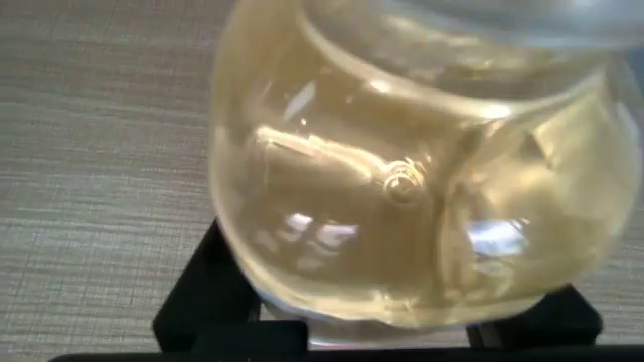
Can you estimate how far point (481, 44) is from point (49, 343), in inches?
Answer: 11.6 inches
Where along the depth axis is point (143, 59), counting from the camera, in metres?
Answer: 0.195 metres
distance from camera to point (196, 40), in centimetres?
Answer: 20.5 centimetres
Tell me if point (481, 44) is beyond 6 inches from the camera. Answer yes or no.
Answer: yes
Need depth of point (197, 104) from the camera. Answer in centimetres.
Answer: 18.9 centimetres
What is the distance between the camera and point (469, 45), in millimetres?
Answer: 224 millimetres
